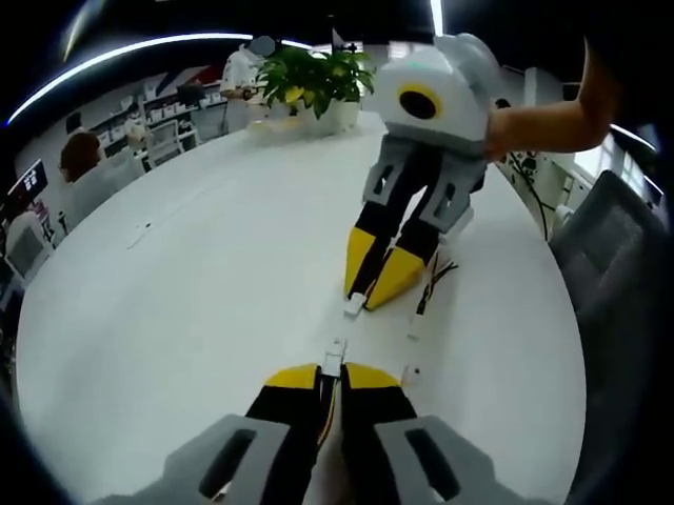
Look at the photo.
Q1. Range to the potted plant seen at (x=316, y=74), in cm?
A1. I'd estimate 46.2 cm.

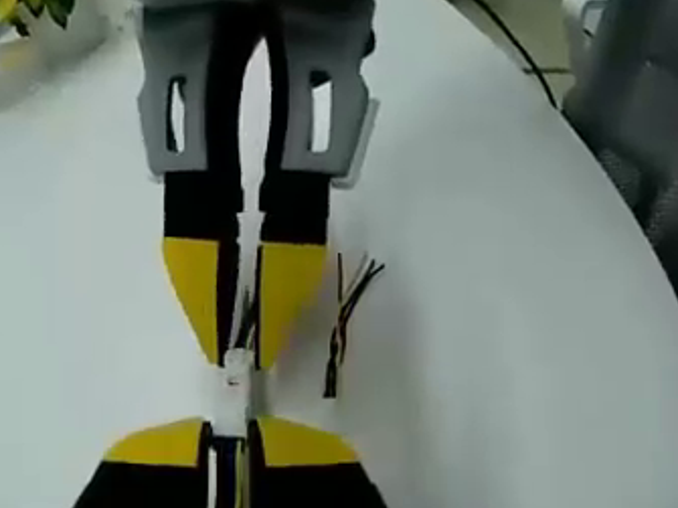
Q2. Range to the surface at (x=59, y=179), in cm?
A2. I'd estimate 29.9 cm.

